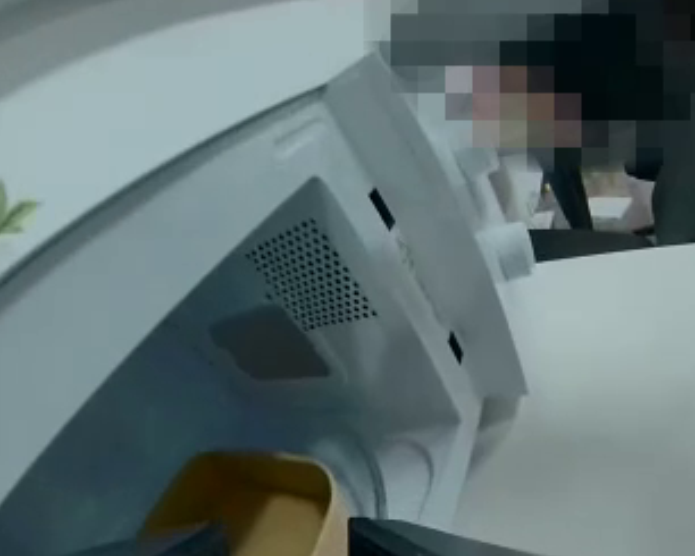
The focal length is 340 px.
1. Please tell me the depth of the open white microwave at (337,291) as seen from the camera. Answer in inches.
Approx. 7.4in.
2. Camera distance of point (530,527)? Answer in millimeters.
Approx. 168mm.
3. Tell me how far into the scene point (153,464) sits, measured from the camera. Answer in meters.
Approx. 0.264m.
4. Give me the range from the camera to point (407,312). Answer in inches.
Approx. 7.1in.
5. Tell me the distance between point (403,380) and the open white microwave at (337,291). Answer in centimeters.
Approx. 7.3cm.
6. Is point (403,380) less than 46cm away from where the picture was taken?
Yes.
